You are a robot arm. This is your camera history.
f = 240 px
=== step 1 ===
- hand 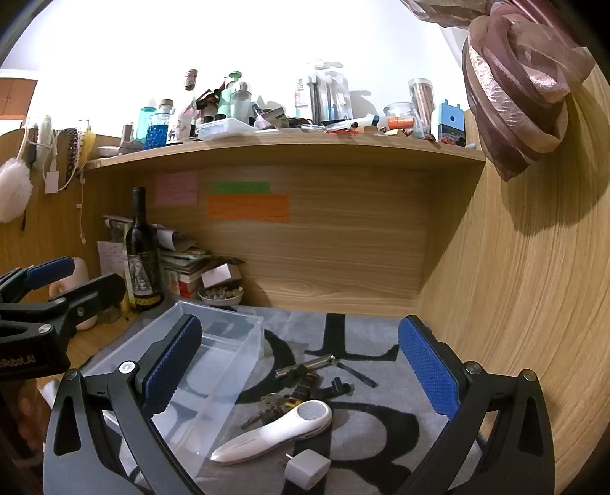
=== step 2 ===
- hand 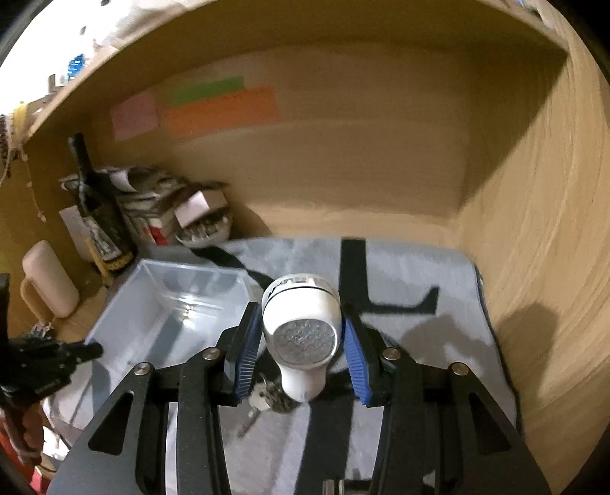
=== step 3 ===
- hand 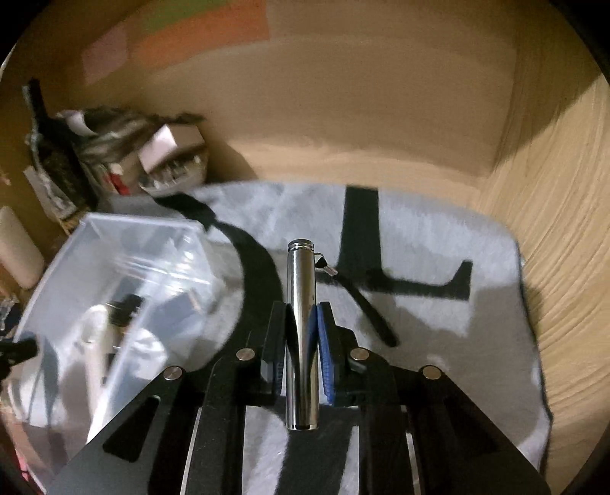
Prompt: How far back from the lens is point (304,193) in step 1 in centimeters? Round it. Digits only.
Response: 51

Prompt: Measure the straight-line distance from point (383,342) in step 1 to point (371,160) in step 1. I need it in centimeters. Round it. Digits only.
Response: 34

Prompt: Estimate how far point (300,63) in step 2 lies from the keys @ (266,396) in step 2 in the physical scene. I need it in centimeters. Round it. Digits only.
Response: 43

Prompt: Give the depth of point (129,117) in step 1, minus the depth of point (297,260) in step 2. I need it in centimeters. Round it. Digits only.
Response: 18

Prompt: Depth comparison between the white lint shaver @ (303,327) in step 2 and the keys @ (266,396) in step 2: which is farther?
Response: keys

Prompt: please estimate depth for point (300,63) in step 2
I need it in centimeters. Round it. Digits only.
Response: 26

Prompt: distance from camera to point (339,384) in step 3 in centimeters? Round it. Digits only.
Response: 7

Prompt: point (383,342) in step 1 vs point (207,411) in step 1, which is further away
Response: point (383,342) in step 1

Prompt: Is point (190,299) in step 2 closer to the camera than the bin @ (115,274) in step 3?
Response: No.

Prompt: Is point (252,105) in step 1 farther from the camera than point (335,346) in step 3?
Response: Yes.

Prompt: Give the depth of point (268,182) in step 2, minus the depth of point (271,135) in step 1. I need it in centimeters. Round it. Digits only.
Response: 12

